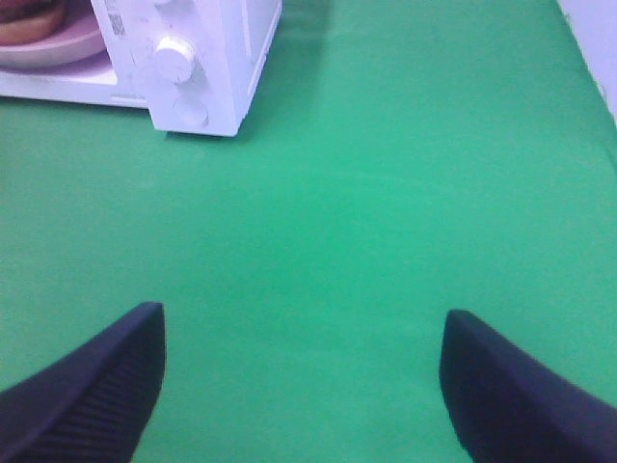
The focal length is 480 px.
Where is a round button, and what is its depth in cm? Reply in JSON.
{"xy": [174, 55], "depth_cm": 43.8}
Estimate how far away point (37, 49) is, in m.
0.483
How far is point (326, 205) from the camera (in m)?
0.472
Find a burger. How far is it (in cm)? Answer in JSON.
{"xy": [29, 21], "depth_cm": 50.3}
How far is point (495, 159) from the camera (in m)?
0.516
